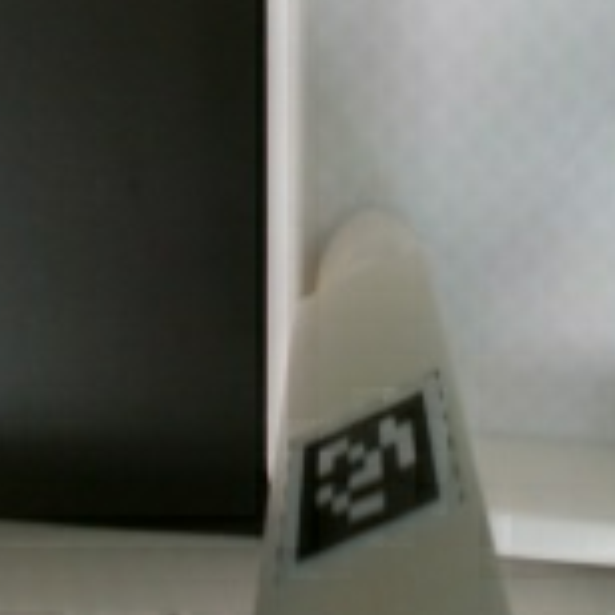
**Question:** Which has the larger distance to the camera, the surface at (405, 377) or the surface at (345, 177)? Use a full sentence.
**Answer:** In terms of distance to the camera, between the surface at (405, 377) and the surface at (345, 177) the larger belongs to the surface at (345, 177).

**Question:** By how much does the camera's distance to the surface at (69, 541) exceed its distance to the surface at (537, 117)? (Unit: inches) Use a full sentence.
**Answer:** Relative to the camera, the surface at (69, 541) is deeper than the surface at (537, 117) by 1.2in.

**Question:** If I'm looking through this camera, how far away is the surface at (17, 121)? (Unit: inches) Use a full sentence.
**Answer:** From where the picture was taken, the surface at (17, 121) is about 6.7in away.

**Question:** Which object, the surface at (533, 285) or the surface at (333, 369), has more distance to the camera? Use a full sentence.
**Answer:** Depth comparison of the surface at (533, 285) and the surface at (333, 369): the farther is the surface at (533, 285).

